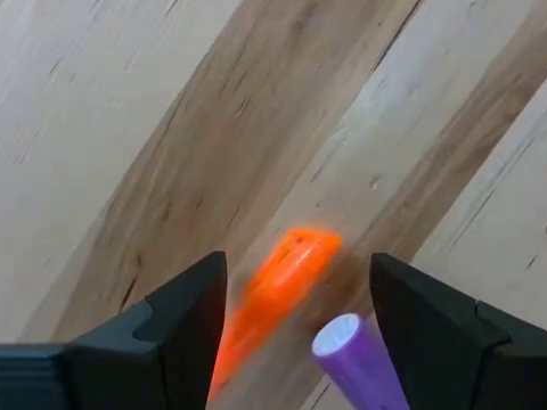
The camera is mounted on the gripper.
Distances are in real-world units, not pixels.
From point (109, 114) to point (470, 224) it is 0.11 m.
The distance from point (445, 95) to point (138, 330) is 0.10 m.
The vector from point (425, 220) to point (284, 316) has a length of 0.05 m.
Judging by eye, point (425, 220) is 0.11 m from the camera.
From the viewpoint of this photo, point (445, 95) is 0.11 m away.
